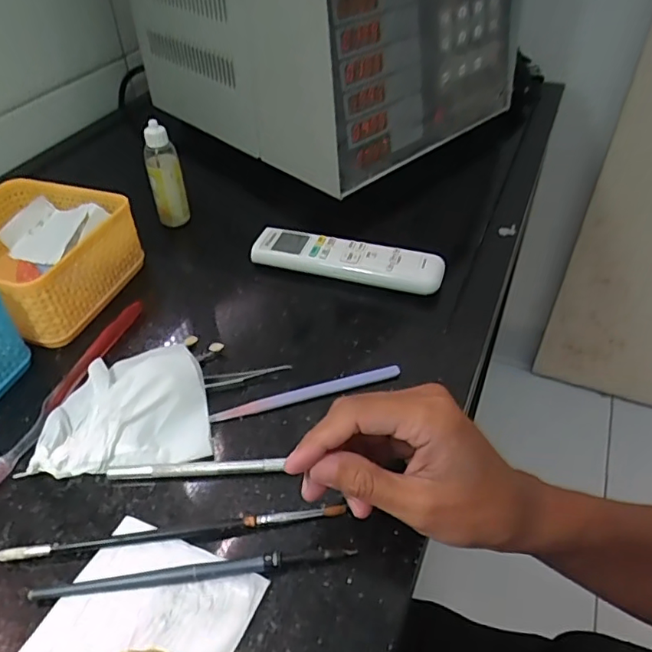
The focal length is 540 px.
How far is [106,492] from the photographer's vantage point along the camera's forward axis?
331mm

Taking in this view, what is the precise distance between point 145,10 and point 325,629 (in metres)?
0.657

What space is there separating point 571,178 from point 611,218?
0.121 meters

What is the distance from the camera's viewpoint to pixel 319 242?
1.684 ft

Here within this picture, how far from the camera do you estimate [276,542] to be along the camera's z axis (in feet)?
1.007

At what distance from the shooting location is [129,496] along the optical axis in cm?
32.9

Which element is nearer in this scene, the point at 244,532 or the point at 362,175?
the point at 244,532

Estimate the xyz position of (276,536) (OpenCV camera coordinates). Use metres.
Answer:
(-0.028, 0.120, 0.310)

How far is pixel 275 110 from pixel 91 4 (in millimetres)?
431

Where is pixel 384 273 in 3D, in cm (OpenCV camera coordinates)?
(5.3, -4.7, 48.9)

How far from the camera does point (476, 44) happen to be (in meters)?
0.652

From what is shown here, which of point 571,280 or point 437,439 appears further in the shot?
point 571,280

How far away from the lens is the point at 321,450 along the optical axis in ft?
0.890

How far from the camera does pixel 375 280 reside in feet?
1.618

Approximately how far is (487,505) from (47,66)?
3.276ft

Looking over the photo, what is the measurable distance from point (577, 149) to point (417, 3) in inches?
25.51

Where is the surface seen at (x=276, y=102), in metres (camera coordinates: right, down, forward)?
(-0.050, -0.224, 0.545)

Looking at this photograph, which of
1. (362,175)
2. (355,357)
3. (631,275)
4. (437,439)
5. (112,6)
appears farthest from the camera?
(631,275)

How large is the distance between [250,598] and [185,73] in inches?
22.61

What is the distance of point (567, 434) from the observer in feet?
4.394

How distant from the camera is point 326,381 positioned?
385 mm

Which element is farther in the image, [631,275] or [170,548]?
[631,275]

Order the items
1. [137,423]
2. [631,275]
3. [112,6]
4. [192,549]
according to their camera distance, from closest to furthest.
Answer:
[192,549] < [137,423] < [112,6] < [631,275]
